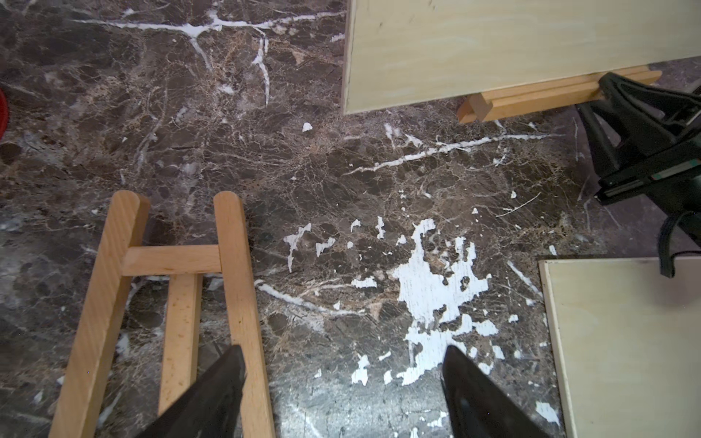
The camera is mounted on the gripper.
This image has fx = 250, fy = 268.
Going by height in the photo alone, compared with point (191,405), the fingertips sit higher.
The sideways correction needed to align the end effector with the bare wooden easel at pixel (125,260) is 15 centimetres to the left.
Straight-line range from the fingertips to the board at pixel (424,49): 18 centimetres.
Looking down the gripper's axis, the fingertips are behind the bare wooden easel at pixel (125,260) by 7 centimetres.
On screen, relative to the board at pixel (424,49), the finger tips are lower.
